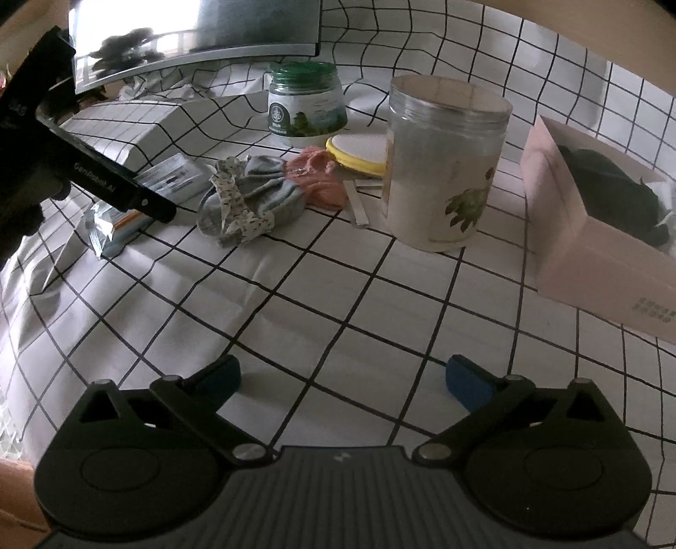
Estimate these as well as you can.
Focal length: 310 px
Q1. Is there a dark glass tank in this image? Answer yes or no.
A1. No

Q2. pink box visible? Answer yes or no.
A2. Yes

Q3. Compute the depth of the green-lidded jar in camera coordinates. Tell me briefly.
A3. About 25.8 centimeters.

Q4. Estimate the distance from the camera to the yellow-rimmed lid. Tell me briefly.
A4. Roughly 25.2 centimeters from the viewpoint.

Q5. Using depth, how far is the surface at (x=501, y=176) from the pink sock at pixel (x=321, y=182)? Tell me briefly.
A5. Looks like 18.2 centimeters.

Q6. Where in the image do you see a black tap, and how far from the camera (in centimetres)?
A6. I can't answer that: there isn't a black tap in the photo.

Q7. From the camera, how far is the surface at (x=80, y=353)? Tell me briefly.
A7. About 14.8 centimeters from the camera.

